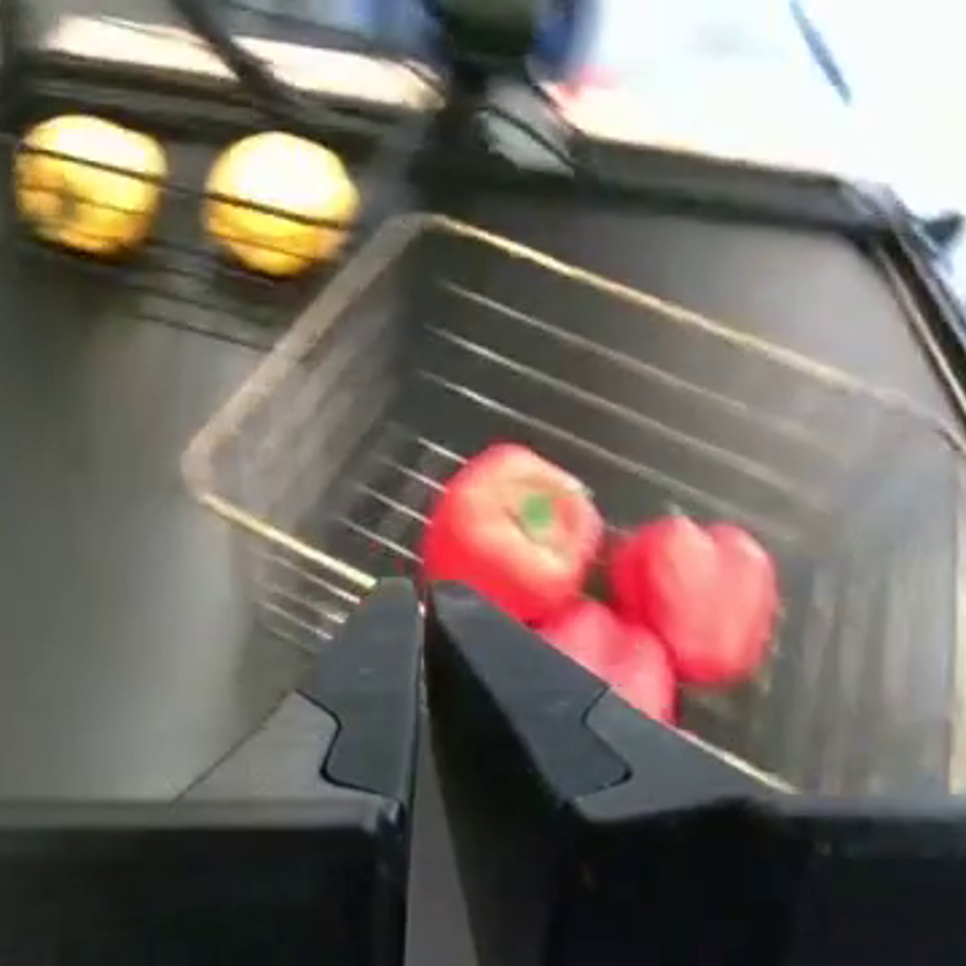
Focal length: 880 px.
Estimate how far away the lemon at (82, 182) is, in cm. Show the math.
Physical size ≈ 9.1 cm
Edges: (17, 160), (157, 207)
Size in the image = √((157 - 17)² + (207 - 160)²) = 148 px
Depth = focal length × physical size / size in the image = 880 × 9.1 / 148 = 54.1 cm
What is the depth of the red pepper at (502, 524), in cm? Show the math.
Physical size ≈ 7.1 cm
Edges: (441, 497), (587, 563)
Size in the image = √((587 - 441)² + (563 - 497)²) = 160 px
Depth = focal length × physical size / size in the image = 880 × 7.1 / 160 = 39.0 cm
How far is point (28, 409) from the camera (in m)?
0.49
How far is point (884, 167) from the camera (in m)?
0.78
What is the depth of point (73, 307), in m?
0.55
